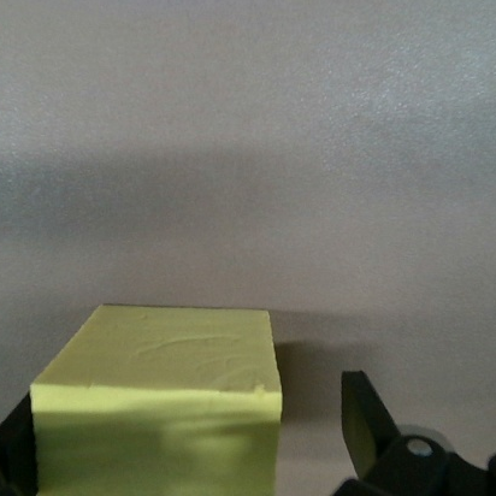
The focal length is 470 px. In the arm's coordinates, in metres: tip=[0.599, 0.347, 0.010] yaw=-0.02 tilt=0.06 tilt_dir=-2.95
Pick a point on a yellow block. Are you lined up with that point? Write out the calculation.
Yellow block: pixel (159, 400)
Spot straight below the gripper: (205, 378)
Gap right in the picture ≈ -0.005 m
Gap up in the picture ≈ 0.020 m (as if seen from straight overhead; perspective puts the point's pixel below the landing spot)
Picture right, in the arm's axes = (cos(yaw), sin(yaw)) = (cos(-0.02), sin(-0.02)) = (1.000, -0.020)
Picture up, in the arm's axes = (-sin(yaw), cos(yaw)) = (0.020, 1.000)
Move = gap right × picture right + gap up × picture up = -0.005 × (1.000, -0.020) + 0.020 × (0.020, 1.000) = (-0.005, 0.020) m
New position = tip + move = (0.599, 0.347) + (-0.005, 0.020) = (0.594, 0.367) m
Distance to move = √((-0.005)² + 0.020²) = 0.021 m
Lined up (within 0.02 m)? 0.021 ≥ 0.02, so no
